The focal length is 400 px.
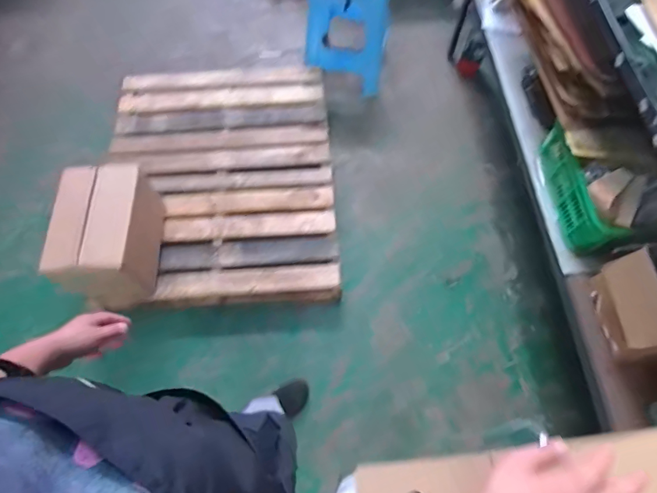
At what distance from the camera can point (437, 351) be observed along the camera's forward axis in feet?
4.346

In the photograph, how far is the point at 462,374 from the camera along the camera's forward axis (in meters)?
1.298

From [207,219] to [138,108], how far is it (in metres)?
0.627

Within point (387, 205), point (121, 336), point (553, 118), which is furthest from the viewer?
point (387, 205)

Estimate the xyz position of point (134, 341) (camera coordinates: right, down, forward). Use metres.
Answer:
(-0.604, 0.295, 1.258)

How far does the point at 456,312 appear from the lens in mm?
1390

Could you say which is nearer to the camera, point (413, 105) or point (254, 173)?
point (254, 173)

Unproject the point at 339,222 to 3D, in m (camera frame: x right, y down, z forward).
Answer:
(0.040, -0.089, 1.480)

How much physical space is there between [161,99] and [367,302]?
3.810ft

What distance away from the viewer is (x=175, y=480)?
23.3 centimetres

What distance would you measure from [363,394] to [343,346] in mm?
157

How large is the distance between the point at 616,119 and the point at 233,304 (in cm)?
122.6

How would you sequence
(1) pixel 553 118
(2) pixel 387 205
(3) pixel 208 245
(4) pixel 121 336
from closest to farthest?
1. (4) pixel 121 336
2. (1) pixel 553 118
3. (3) pixel 208 245
4. (2) pixel 387 205

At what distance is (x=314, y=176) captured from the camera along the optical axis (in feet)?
4.865

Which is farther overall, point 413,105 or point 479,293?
point 413,105

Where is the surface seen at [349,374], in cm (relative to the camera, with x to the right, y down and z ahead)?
(6.5, 40.2, 126.9)

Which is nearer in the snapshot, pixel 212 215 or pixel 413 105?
pixel 212 215

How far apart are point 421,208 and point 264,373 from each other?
33.99 inches

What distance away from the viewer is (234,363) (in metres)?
1.272

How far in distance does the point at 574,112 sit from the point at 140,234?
1.360m

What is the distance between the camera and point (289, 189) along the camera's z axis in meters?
1.468

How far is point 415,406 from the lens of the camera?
1.236 m

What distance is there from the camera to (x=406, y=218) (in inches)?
61.83
